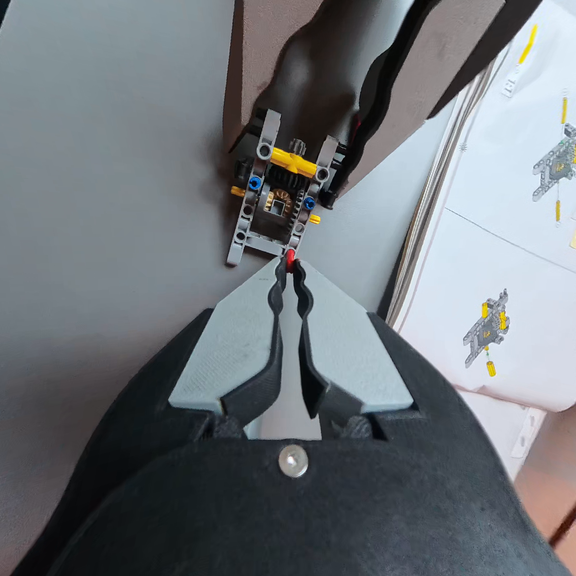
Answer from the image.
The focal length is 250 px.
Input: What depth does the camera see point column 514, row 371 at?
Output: approx. 20.1cm
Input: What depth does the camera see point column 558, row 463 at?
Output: approx. 24.8cm
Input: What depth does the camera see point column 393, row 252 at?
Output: approx. 18.0cm
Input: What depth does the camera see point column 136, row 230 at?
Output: approx. 15.4cm
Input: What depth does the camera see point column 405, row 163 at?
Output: approx. 16.9cm
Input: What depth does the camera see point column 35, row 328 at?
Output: approx. 15.6cm
